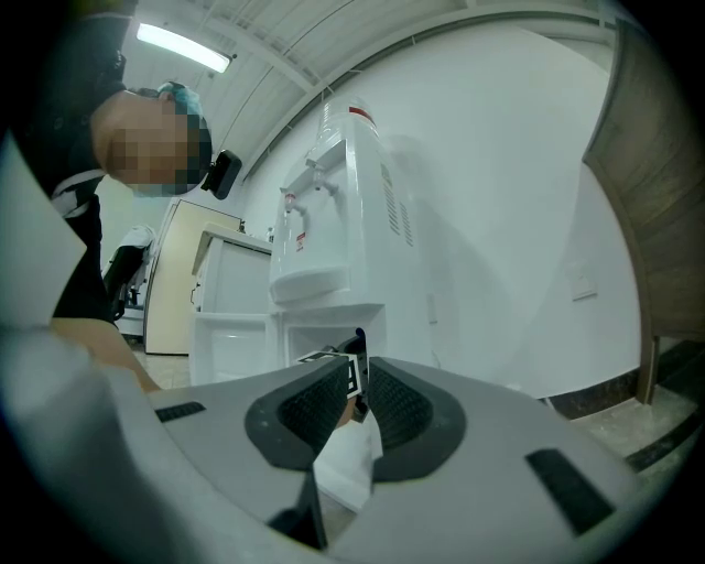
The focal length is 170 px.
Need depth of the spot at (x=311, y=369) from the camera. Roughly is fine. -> Around 9 cm.
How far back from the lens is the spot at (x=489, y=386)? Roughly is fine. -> Approximately 6 cm.
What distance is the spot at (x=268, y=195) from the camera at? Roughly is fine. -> Looks like 160 cm.
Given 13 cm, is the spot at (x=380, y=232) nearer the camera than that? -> No.
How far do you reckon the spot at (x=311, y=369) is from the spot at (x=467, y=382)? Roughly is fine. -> Close to 8 cm.
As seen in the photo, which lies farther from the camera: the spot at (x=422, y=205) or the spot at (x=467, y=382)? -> It would be the spot at (x=422, y=205).
